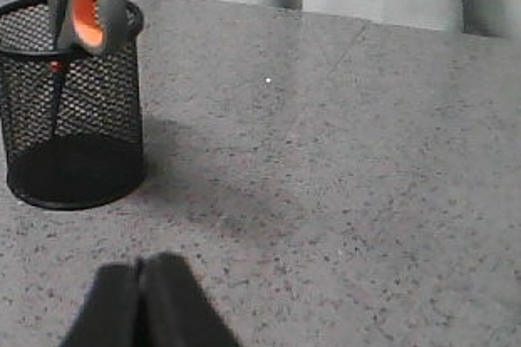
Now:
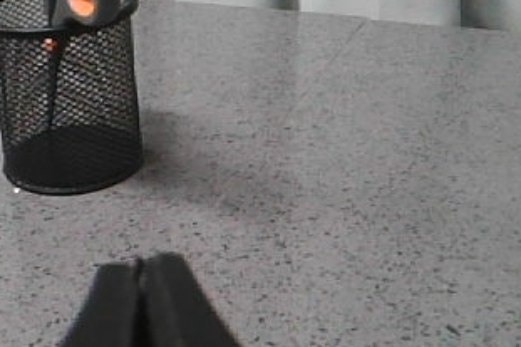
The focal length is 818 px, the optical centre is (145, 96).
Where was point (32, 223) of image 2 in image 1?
[35, 240]
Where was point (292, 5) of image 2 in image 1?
[295, 4]
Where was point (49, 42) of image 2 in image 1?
[54, 64]
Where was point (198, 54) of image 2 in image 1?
[200, 56]
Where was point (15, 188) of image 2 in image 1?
[19, 201]
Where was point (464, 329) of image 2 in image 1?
out of view
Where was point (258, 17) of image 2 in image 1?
[261, 17]
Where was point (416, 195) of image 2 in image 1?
[415, 218]
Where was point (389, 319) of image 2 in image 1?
out of view
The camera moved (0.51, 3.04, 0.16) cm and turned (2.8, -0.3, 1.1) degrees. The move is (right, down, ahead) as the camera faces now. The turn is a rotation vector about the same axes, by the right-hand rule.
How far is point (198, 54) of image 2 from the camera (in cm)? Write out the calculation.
Same point in image 1: (200, 56)
Lens distortion: small
Corrected for the turn = (200, 56) rotated by (-2.8, 0.3, -1.1) degrees = (204, 95)
Parallax in y = 95 − 54 = 41 px
Pixels from centre = 95 − 96 = -1 px
Depth = (focal length × move down − pixels from centre × move ahead) ÷ parallax = (818 × 3.04 − (-1) × 0.16) ÷ 41 = (2486.72 − (-0.16)) ÷ 41 = 2486.88 ÷ 41 = 60.7 cm
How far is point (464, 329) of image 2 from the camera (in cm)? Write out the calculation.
Same point in image 1: out of view, so can't triangulate
Estimated depth ≈ 32.8 cm
